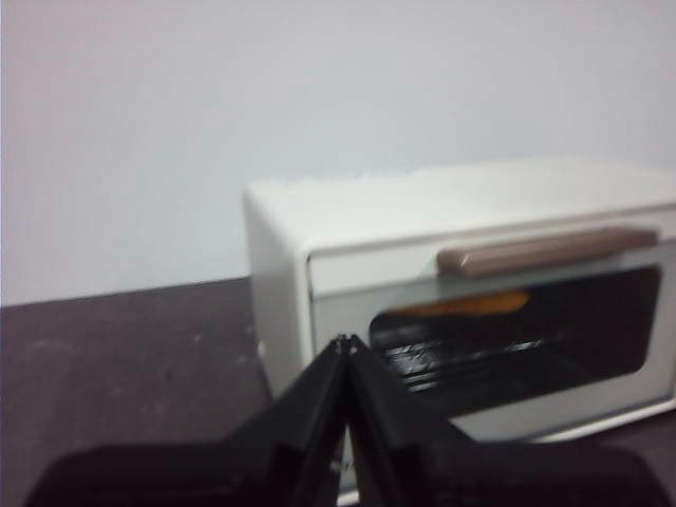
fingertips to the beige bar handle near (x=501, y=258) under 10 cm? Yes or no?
no
